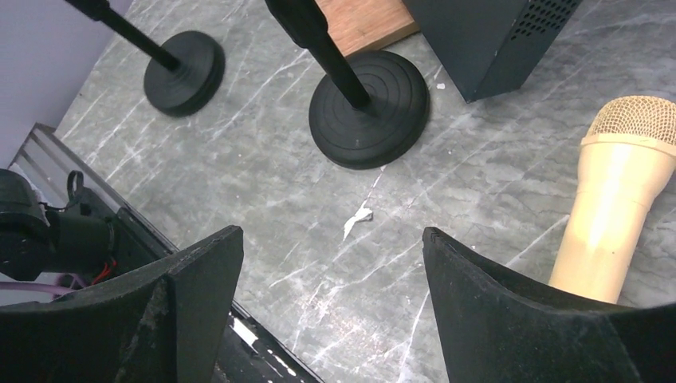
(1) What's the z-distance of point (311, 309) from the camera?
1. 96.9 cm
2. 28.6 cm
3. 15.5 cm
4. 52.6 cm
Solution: 2
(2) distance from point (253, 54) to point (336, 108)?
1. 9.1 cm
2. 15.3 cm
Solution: 2
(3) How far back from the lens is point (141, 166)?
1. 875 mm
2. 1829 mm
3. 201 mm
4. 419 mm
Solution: 4
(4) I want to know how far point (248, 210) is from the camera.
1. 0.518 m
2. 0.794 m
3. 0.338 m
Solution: 3
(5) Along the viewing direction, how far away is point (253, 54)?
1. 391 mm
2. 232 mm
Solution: 1
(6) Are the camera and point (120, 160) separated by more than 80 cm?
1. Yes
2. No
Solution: 2
